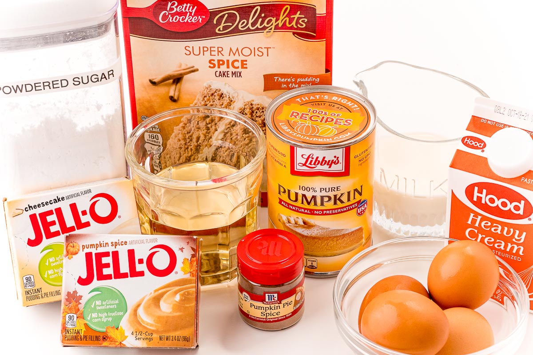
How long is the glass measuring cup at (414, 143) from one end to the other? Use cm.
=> 12.7
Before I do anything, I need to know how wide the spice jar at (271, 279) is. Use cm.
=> 4.4
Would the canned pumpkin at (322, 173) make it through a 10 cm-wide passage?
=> Yes
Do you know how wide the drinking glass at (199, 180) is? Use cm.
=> 9.4
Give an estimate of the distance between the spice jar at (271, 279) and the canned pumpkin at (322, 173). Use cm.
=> 8.2
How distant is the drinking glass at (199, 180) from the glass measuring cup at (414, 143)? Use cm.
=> 15.9
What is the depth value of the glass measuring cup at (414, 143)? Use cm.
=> 84.4
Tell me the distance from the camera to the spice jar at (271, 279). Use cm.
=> 76.4
